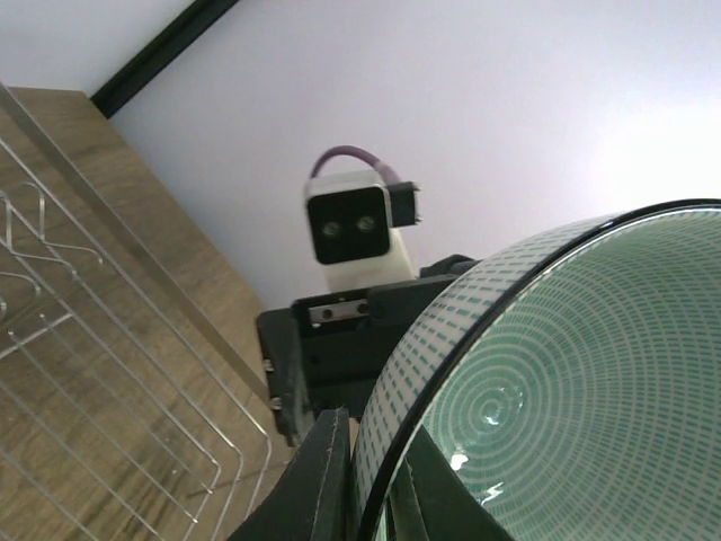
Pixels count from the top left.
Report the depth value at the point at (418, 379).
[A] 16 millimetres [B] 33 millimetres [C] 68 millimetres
[C] 68 millimetres
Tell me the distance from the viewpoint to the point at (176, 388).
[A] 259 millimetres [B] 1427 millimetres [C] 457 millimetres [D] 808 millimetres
[C] 457 millimetres
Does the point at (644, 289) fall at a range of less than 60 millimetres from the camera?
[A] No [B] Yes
[A] No
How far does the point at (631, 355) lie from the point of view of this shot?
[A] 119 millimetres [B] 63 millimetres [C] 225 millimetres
[A] 119 millimetres
